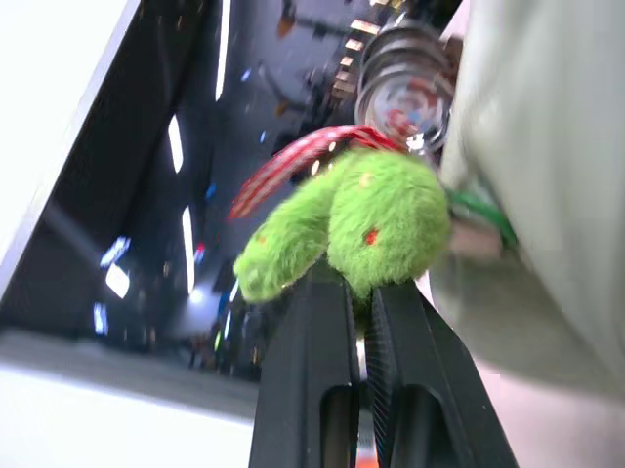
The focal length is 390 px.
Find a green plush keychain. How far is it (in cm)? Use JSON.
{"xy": [374, 210], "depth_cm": 8.1}
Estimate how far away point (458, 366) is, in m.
0.065
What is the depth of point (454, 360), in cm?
6.6
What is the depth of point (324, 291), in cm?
7.5
